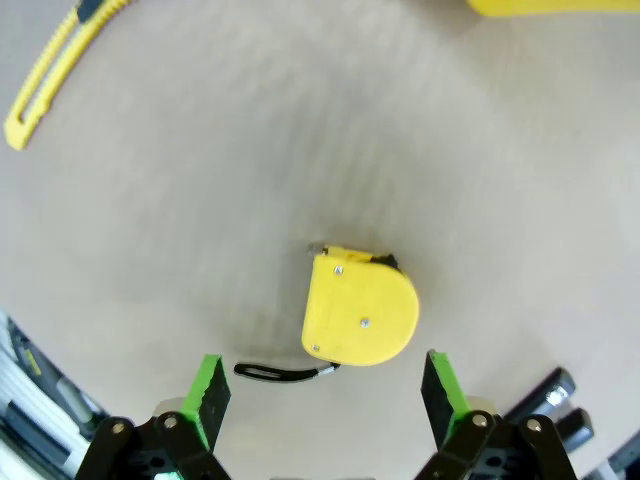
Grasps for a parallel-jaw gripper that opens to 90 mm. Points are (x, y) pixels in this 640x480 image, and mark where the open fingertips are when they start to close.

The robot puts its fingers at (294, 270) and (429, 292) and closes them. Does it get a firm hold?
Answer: Yes

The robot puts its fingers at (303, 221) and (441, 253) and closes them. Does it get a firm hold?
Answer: No

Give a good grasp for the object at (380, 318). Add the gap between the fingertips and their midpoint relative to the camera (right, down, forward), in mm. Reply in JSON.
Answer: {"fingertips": [[286, 292], [427, 311]], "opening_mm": 78, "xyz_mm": [21, 29, 192]}

